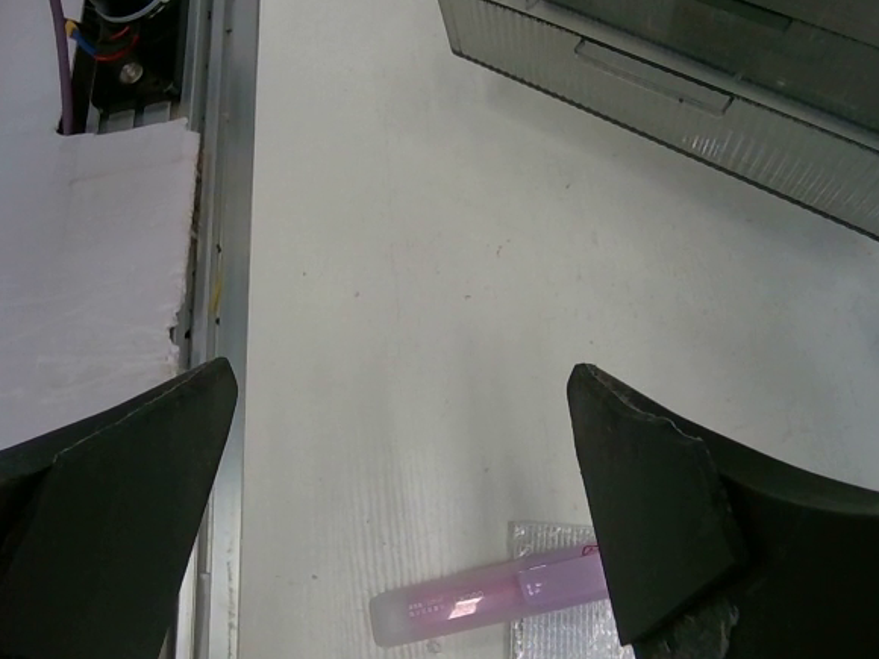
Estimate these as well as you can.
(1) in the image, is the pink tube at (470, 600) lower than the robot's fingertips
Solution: Yes.
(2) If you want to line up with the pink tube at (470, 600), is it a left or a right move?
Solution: That's right.
